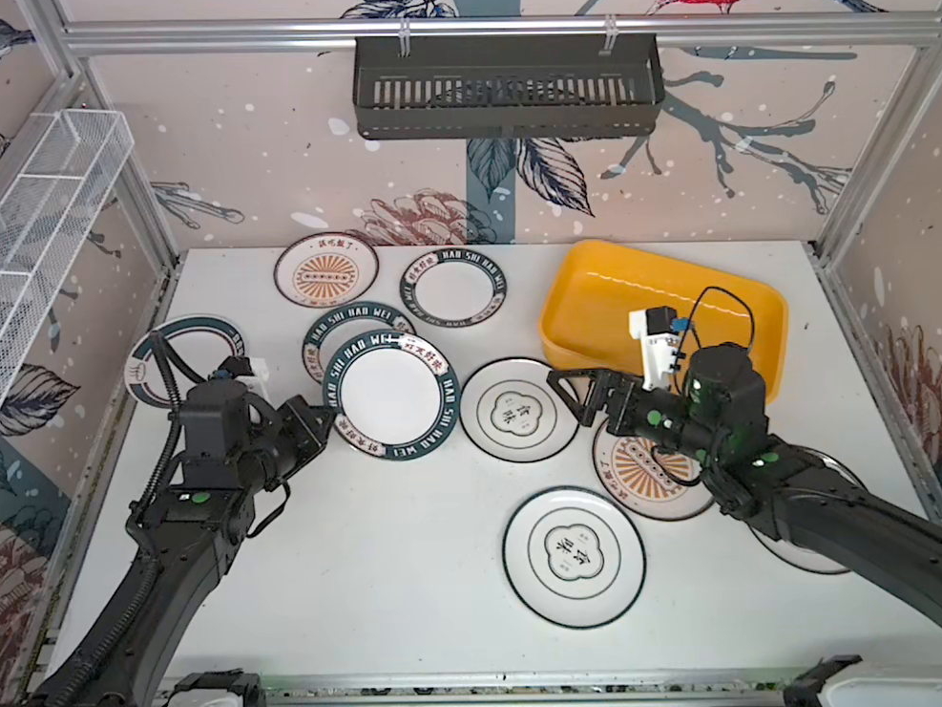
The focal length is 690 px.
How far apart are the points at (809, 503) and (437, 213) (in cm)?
79.4
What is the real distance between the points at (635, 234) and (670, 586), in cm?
62.2
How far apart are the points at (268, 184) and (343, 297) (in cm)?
22.5
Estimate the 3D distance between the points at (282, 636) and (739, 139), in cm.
97.5
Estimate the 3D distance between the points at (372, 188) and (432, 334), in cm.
27.3
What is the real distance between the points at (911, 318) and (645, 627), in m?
0.626
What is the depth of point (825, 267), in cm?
127.1
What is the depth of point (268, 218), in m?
1.217
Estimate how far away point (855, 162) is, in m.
1.125
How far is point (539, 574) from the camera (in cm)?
86.4
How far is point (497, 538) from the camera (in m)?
0.898
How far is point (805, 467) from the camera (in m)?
0.628
